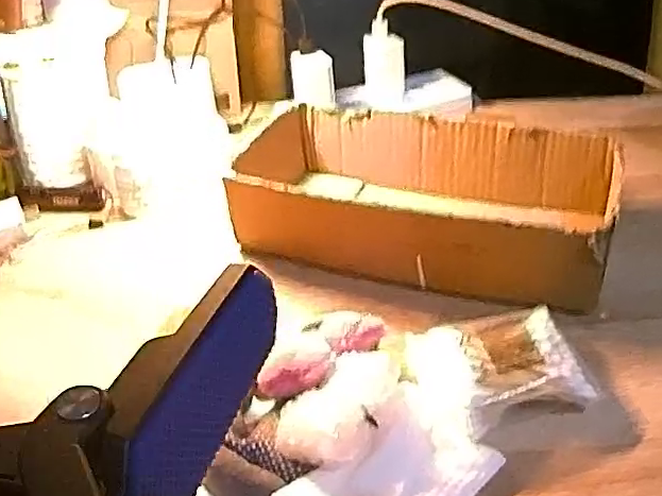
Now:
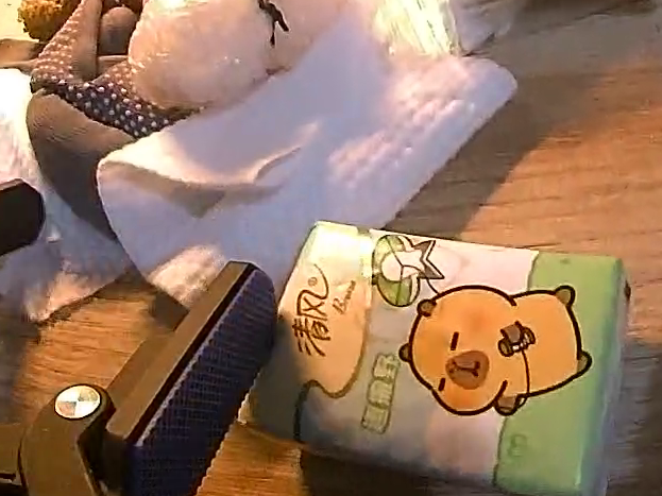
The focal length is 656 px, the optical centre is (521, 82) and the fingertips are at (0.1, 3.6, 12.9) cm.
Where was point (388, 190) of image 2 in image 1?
out of view
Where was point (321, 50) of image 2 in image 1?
[395, 435]
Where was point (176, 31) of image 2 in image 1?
[318, 426]
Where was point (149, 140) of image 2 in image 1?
[300, 484]
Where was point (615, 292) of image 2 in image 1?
out of view
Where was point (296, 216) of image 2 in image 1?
out of view
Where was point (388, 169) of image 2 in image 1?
out of view
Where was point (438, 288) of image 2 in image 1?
out of view
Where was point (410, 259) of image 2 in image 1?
out of view
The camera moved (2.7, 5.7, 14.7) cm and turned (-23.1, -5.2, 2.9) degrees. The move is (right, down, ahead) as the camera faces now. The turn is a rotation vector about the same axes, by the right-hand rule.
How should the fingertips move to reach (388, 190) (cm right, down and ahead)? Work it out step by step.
In image 1: out of view, so can't triangulate
Depth ≈ 15.0 cm
Right of the camera = (x - centre x) · depth / focal length = (388 - 521) · 15.0 / 656 = -3.0 cm
Down from the camera = (y - centre y) · depth / focal length = (190 - 82) · 15.0 / 656 = 2.5 cm
From the fingertips = (right, down, depth) - fingertips = (-3.0, 2.5, 15.0) - (0.1, 3.6, 12.9) = (-3.1, -1.1, 2.1) cm
Between the fingers? no
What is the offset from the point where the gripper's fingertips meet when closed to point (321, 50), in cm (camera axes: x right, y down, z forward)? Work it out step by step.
In image 1: (395, 435)
Lens distortion: significant, but it mostly cancels in the depth
Corrected for the turn = (395, 435) rotated by (23.1, 5.2, -2.9) degrees = (477, 143)
Parallax in x = 477 - 321 = 156 px
Pixels from centre = 477 - 521 = -44 px
Depth = (focal length · move right - pixels from centre · move ahead) / parallax = (656 · 2.7 - (-44) · 14.7) / 156 = (1771.2 - (-646.8)) / 156 = 2418 / 156 = 15.5 cm
Right of the camera ≈ -4.9 cm
Down from the camera ≈ -0.8 cm
From the fingertips = (right, down, depth) - fingertips = (-4.9, -0.8, 15.5) - (0.1, 3.6, 12.9) = (-5.0, -4.4, 2.6) cm
Between the fingers? no
